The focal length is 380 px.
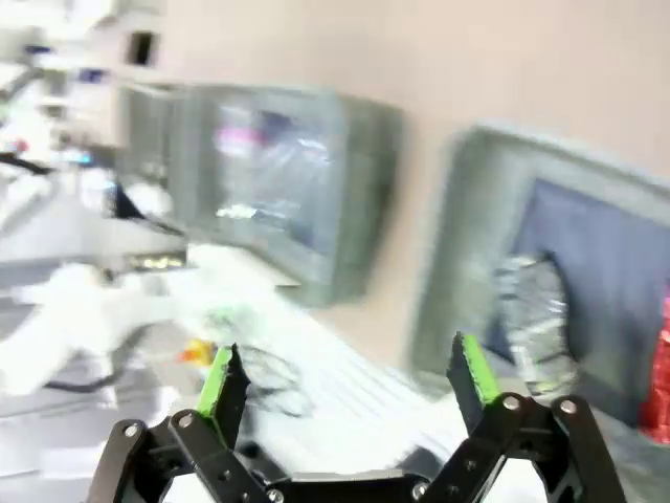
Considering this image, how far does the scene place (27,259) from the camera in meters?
3.441

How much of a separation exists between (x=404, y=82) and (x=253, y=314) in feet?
2.071

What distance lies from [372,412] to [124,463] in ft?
1.991

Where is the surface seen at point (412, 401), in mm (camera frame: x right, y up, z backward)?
(124, -230, -576)

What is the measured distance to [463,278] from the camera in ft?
1.079

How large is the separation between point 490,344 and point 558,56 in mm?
271

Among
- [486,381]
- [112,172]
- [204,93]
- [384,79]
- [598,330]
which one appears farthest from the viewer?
[112,172]

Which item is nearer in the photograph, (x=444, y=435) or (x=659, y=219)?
(x=659, y=219)

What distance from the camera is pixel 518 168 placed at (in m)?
0.287

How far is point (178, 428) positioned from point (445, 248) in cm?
24.0

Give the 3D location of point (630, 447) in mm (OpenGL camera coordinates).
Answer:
(255, -163, -227)

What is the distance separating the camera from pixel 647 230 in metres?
0.225

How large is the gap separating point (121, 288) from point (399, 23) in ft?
2.355

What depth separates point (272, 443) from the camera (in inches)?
34.10

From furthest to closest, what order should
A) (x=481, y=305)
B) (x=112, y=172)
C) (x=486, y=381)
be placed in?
1. (x=112, y=172)
2. (x=481, y=305)
3. (x=486, y=381)

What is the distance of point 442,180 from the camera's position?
0.252 m

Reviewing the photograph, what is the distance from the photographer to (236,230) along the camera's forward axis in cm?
57.2

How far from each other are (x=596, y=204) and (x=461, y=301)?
0.150 m

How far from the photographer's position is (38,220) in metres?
3.347

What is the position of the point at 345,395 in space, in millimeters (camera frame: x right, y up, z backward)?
(19, -254, -677)

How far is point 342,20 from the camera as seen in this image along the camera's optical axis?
41.1cm

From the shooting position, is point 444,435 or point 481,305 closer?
point 481,305
